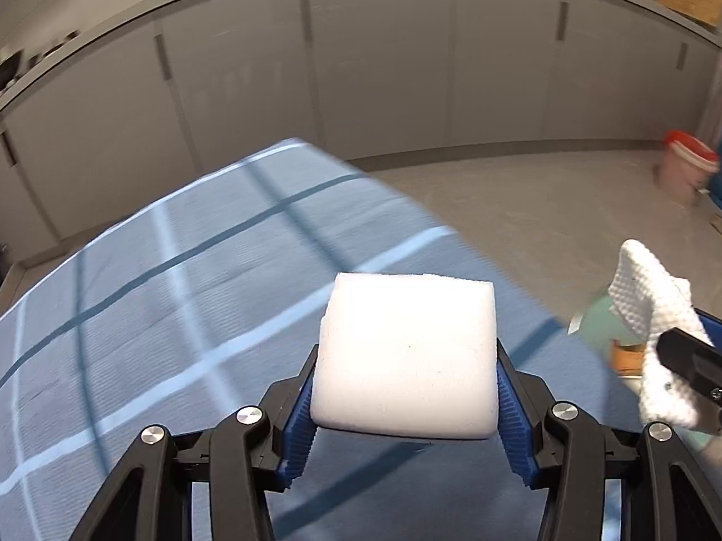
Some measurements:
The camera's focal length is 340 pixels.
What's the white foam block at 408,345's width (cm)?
5.4 centimetres

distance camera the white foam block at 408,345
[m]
0.101 metres

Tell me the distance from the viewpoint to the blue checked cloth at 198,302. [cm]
20.0 centimetres

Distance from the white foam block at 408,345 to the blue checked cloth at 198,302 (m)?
0.171 metres

